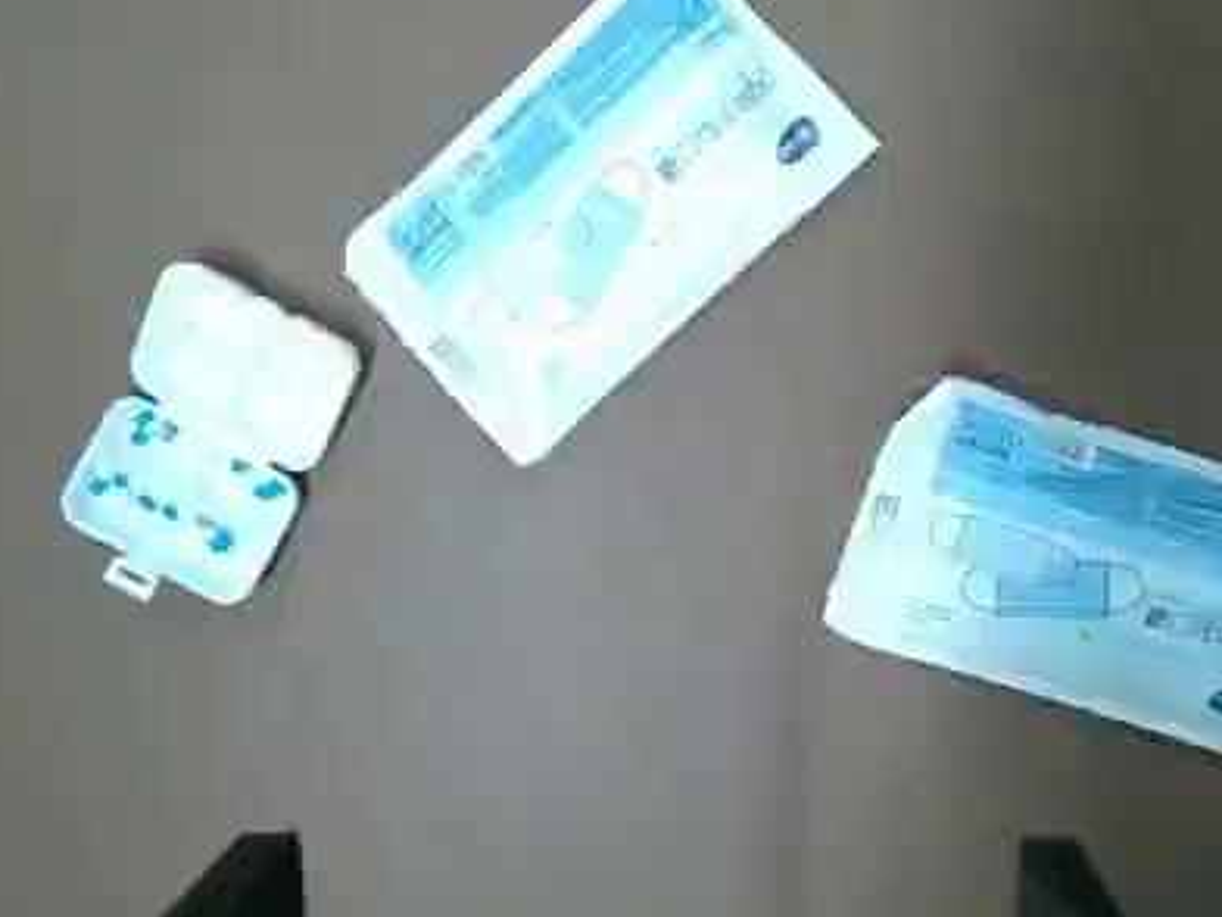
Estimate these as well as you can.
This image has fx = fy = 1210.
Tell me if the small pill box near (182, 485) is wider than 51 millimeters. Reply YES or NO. YES
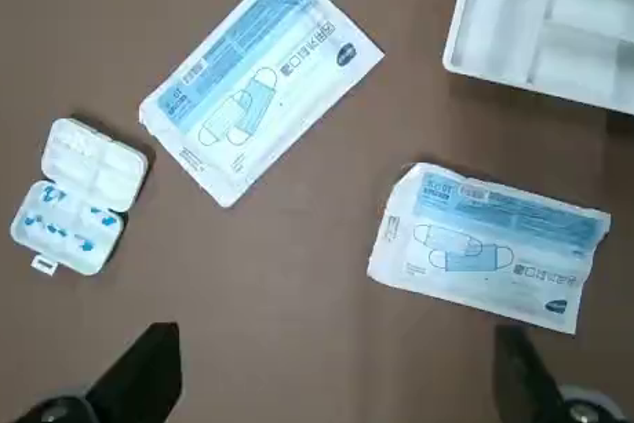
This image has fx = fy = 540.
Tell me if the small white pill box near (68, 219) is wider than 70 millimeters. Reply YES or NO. YES
